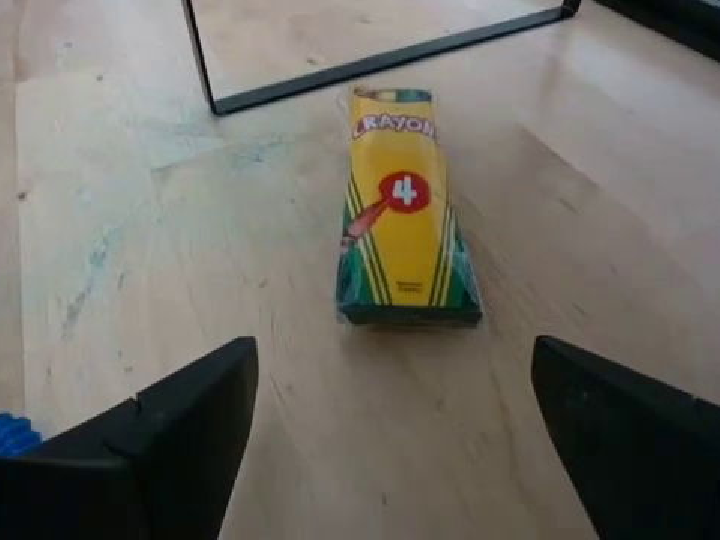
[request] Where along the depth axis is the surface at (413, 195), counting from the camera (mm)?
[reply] 138
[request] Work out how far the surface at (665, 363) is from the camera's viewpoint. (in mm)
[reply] 127
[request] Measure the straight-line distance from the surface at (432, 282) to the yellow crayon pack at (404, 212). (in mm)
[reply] 22
